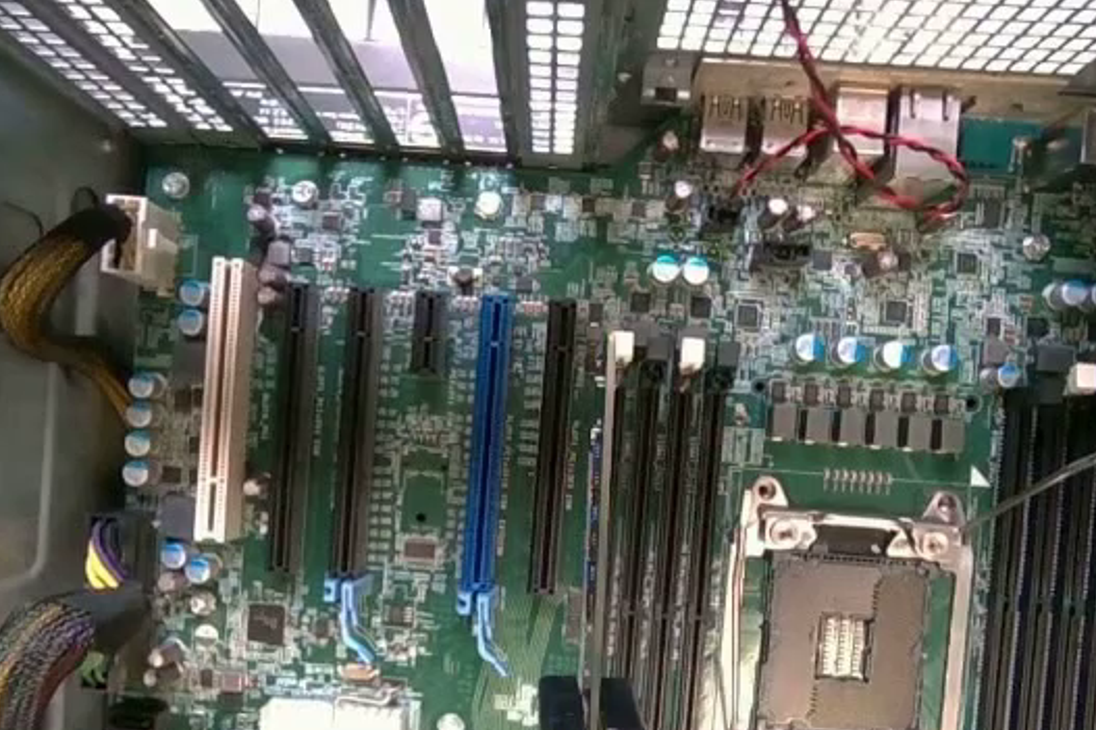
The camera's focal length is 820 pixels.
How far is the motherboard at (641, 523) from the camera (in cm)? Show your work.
Physical span ≈ 17.9 cm
Edges: (629, 156), (649, 726)
Span in the image = √((649 − 629)² + (726 − 156)²) = 570 px
Depth = focal length × physical span / span in the image = 820 × 17.9 / 570 = 25.8 cm
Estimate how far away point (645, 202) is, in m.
0.26
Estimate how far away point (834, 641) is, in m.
0.26
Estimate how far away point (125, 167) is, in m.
0.26
